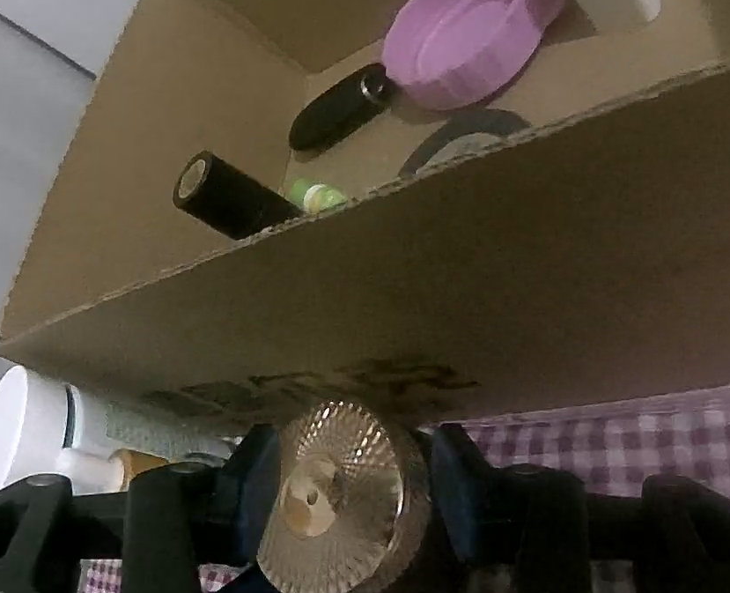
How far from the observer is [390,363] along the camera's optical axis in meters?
0.154

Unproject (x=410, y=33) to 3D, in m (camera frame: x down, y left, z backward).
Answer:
(-0.116, -0.020, -0.275)

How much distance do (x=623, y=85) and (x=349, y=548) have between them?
17.3 cm

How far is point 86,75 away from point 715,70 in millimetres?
1323

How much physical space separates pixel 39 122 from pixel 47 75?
96 millimetres

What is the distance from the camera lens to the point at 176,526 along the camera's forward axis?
0.081m

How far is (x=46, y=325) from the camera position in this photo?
17.1 cm

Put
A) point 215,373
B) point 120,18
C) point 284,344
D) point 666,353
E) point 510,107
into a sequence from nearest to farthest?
point 666,353
point 284,344
point 215,373
point 510,107
point 120,18

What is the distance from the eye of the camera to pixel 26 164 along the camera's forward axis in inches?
43.01

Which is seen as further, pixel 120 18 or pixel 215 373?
pixel 120 18

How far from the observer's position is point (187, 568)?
0.070 meters

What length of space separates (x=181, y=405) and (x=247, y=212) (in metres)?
0.073

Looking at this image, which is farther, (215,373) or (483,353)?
(215,373)

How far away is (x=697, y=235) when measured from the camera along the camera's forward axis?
8.9cm

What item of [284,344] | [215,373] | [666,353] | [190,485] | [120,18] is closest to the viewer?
[190,485]

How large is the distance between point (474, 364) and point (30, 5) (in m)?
1.164

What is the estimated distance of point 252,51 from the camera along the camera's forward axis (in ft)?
1.100

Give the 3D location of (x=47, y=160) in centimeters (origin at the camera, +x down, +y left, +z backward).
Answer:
(-25.3, 59.7, -112.2)

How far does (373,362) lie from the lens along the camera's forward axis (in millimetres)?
156

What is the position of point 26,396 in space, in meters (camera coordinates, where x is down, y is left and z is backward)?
(0.031, 0.103, -0.181)

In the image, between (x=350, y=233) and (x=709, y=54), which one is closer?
(x=350, y=233)

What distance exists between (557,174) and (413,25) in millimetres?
221

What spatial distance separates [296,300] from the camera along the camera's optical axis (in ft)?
0.422
